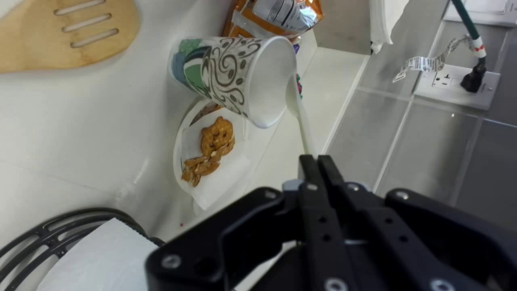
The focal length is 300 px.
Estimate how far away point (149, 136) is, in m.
0.320
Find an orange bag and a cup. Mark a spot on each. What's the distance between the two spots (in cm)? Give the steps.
Orange bag: pixel (261, 18), depth ~ 34.2 cm
Cup: pixel (237, 70), depth ~ 25.4 cm
Offset across the image ~ 8.4 cm
Depth offset = 34.2 - 25.4 = 8.8 cm
Total distance = sqrt(offset across the image**2 + depth offset**2) = sqrt(8.4**2 + 8.8**2) = 12.2 cm
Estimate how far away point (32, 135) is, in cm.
22.6
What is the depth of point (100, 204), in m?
0.297
